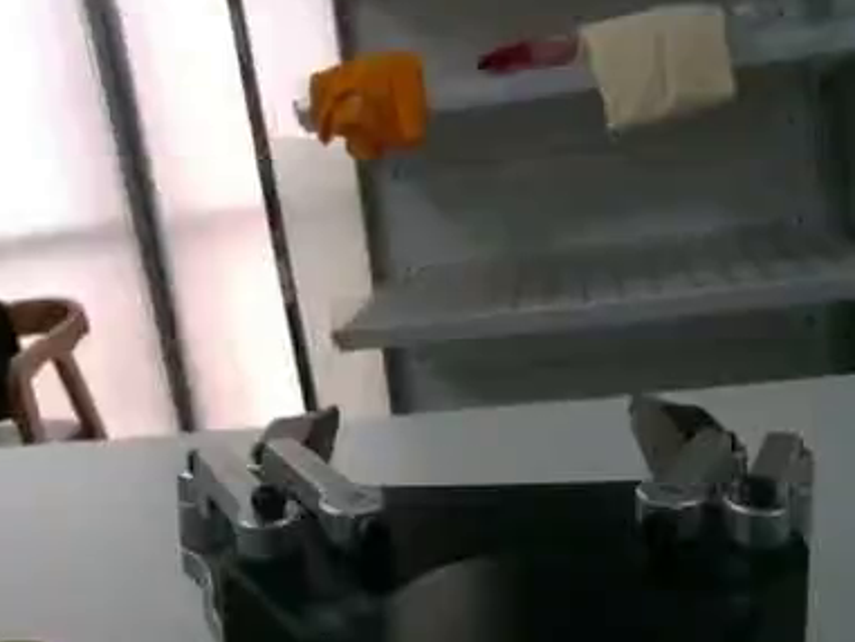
The fabric near (658,52) is roughly 7.6 inches across.
